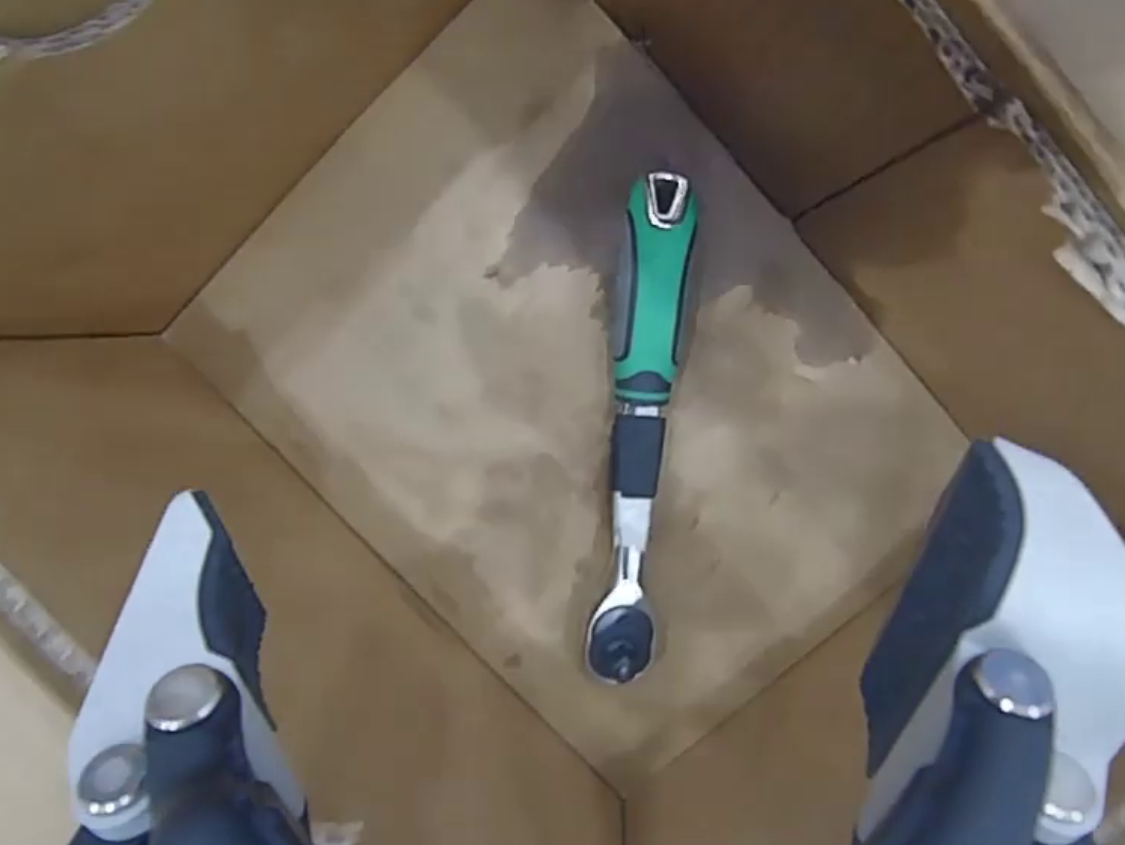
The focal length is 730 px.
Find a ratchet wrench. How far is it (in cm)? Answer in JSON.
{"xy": [635, 408], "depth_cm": 28.3}
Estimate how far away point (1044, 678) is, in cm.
7.3
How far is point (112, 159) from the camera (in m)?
0.193
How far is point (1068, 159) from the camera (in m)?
0.135
